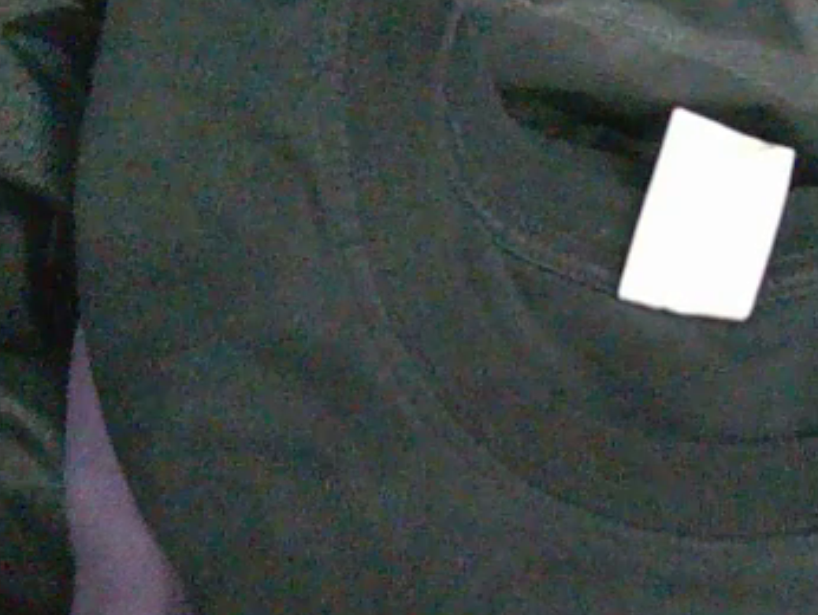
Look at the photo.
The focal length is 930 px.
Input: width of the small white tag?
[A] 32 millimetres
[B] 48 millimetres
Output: A
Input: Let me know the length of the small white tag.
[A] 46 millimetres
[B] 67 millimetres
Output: A
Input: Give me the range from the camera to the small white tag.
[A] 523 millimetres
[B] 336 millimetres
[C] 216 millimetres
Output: C
